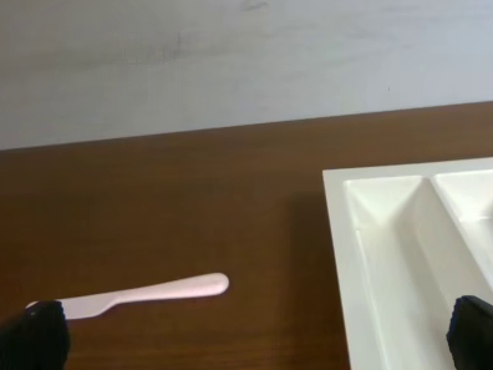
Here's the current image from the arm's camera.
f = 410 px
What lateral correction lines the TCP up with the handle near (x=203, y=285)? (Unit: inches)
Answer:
Left: 1.9 in
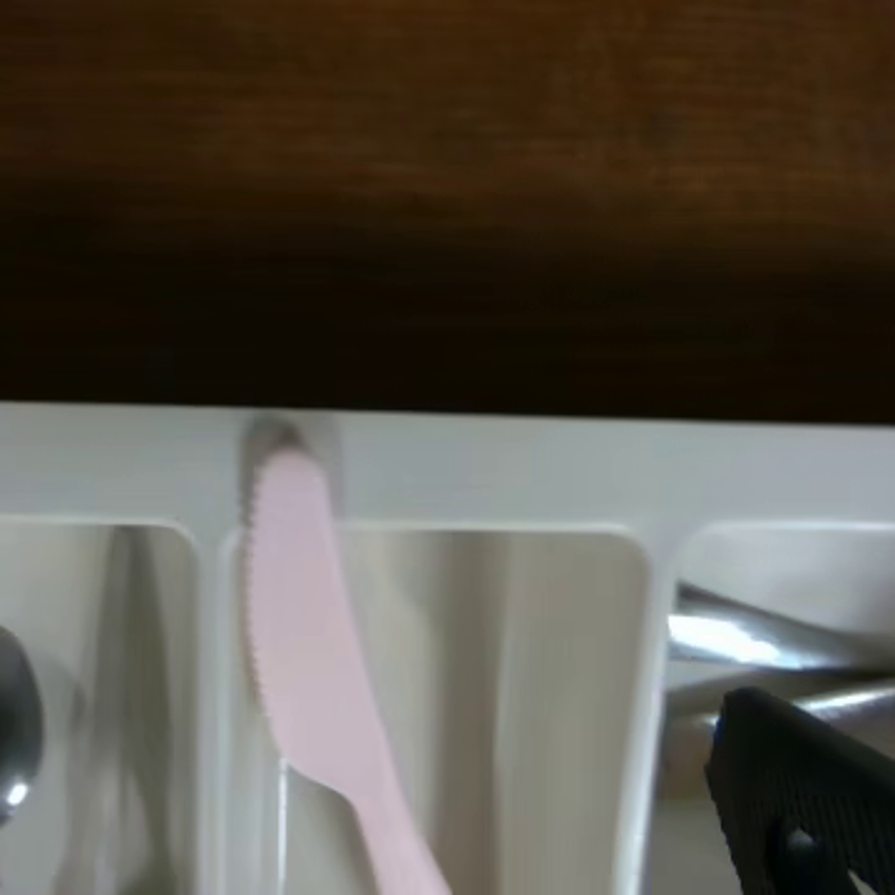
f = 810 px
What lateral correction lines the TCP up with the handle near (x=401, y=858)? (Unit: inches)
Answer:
Right: 0.7 in
